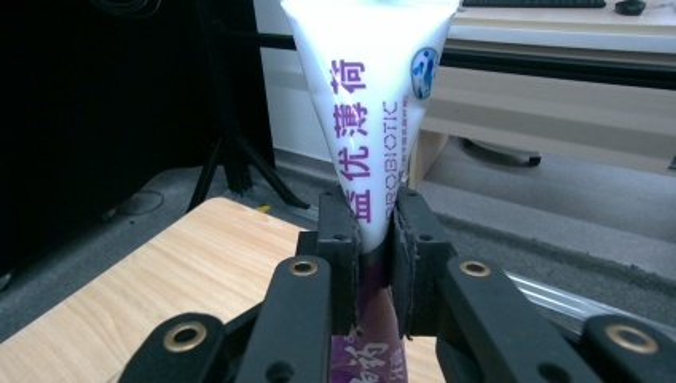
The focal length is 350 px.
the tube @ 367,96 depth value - 8 cm.
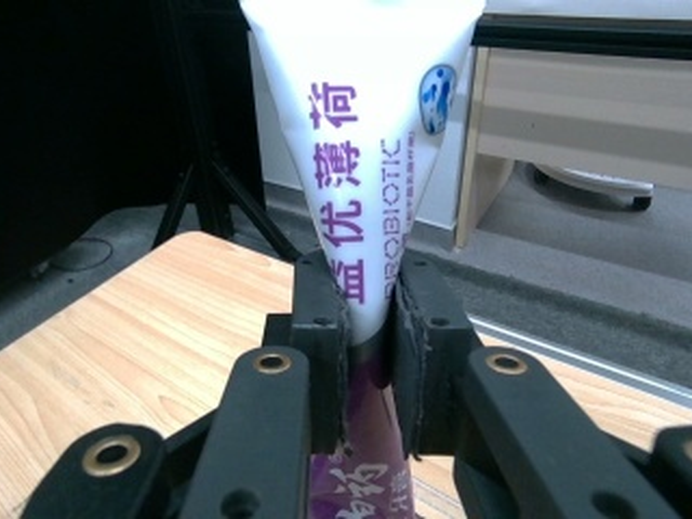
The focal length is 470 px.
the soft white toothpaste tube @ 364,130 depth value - 8 cm.
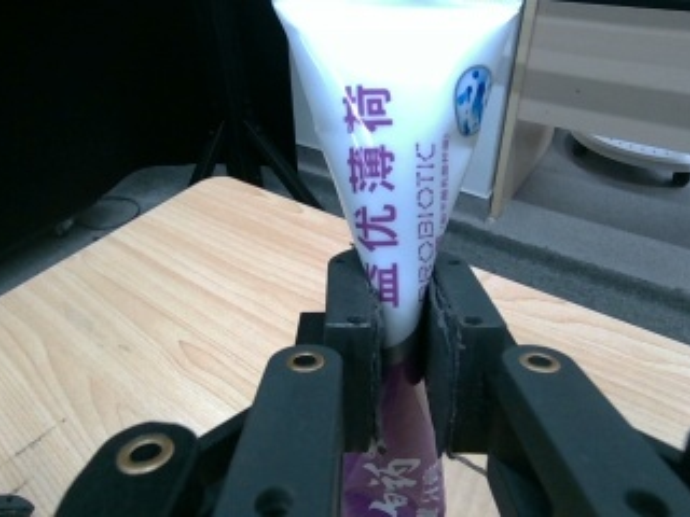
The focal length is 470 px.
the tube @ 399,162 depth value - 8 cm.
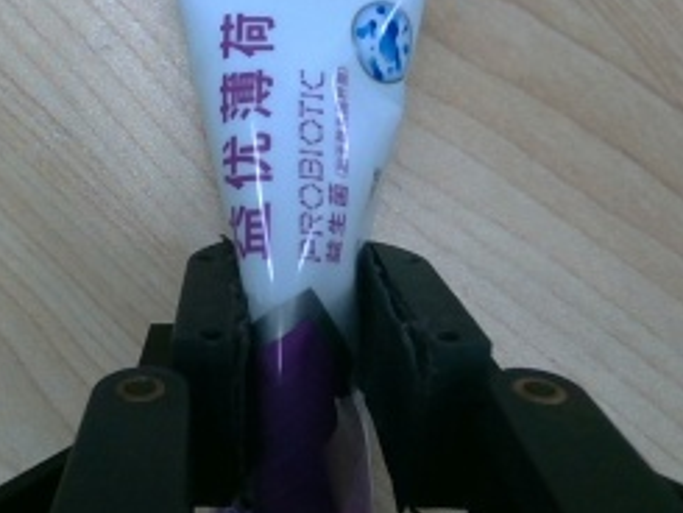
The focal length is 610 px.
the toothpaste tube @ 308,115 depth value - 8 cm.
